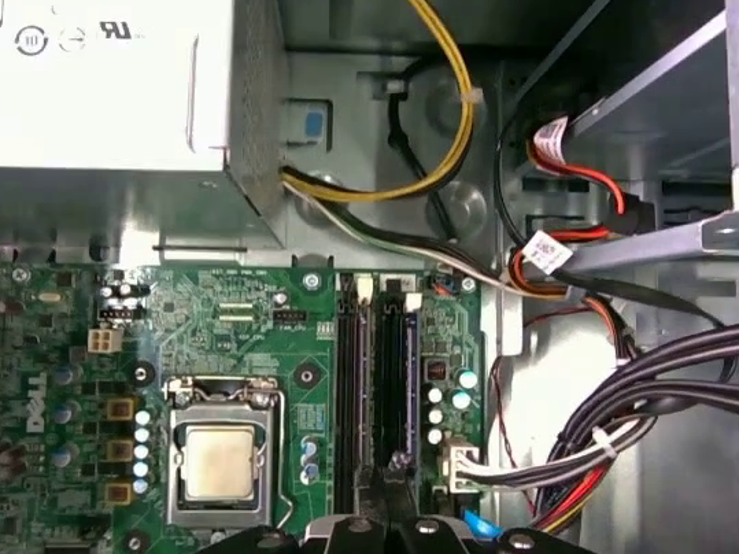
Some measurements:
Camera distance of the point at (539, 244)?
18.3 centimetres.
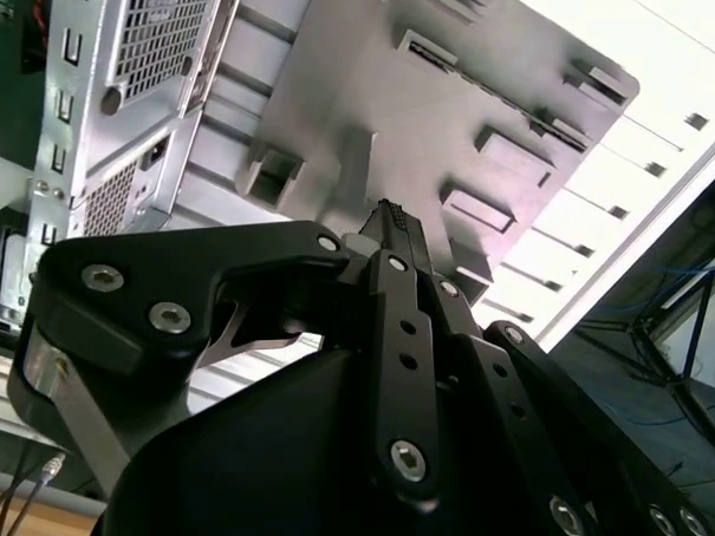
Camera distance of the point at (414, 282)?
11.9 centimetres.
